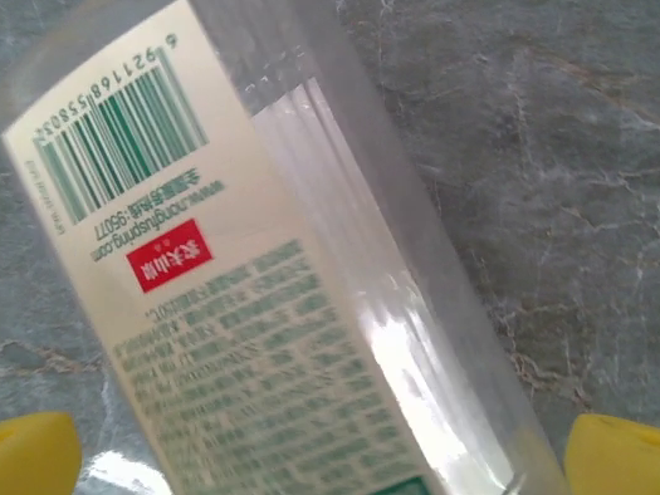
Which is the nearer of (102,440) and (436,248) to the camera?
(436,248)

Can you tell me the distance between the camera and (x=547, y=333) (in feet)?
0.403

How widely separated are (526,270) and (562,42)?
56 mm

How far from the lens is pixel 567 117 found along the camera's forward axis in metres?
0.120

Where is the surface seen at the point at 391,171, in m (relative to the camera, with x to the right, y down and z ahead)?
(0.016, -0.020, 0.128)

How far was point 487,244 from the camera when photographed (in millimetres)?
125

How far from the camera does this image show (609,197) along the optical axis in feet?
0.391

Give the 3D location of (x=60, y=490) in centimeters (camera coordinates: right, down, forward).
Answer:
(-4.9, 4.4, 8.7)

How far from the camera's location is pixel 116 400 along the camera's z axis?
146mm

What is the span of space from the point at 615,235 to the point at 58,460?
0.129m

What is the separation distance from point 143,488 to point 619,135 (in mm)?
163

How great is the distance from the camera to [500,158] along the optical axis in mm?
123

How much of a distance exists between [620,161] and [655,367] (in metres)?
0.050

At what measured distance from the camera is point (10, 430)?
8.0 cm

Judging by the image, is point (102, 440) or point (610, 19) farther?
point (102, 440)

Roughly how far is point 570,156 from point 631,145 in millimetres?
14

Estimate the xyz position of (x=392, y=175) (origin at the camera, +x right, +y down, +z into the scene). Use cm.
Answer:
(1.6, -1.9, 12.8)

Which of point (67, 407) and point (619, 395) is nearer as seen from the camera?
point (619, 395)

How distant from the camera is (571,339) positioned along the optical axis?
0.122 m

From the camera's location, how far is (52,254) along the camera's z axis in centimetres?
14.8
